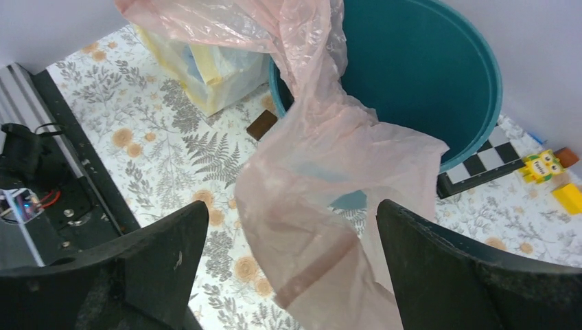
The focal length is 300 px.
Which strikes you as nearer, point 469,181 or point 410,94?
point 410,94

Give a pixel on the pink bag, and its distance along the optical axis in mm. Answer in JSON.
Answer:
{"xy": [322, 172], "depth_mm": 218}

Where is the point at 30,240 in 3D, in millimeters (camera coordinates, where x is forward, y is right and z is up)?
(515, -462, -126)

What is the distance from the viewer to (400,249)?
116mm

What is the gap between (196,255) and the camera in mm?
131

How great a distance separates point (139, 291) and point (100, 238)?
53.1cm

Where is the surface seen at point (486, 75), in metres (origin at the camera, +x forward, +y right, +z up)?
(0.319, 0.209, 0.101)

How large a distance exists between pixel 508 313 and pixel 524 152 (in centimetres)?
66.2

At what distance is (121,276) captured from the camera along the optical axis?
0.247ft

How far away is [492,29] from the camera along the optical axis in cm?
53.2

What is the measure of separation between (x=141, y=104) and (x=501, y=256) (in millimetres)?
669

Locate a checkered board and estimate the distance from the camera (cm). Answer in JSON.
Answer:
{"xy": [480, 168], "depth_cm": 52.6}

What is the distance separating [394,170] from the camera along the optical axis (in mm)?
229

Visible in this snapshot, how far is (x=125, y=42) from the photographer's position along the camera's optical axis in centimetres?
66.7

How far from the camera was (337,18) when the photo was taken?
241 millimetres

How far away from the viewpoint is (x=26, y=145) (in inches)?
17.64

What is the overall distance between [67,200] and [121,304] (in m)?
0.587

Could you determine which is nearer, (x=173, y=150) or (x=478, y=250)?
(x=478, y=250)

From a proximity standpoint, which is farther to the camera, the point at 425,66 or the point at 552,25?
the point at 552,25
